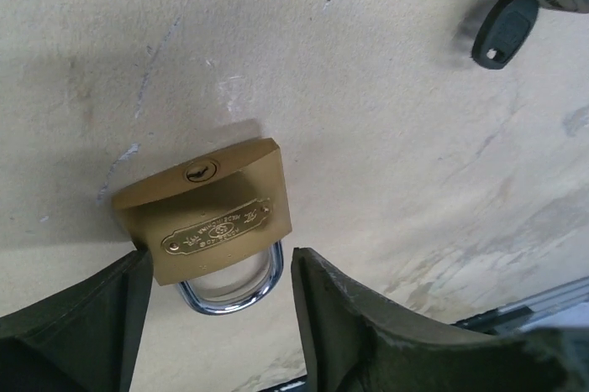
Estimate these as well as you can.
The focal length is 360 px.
Operator: Measuring horizontal pixel position from the image's left edge, is the padlock at [207, 216] nearer to that edge than the black key at [507, 35]?
Robot: yes
Operator: In the camera's view, which way would the padlock at [207, 216] need to slide to line up with the black key at [507, 35]: left or right?
Robot: right
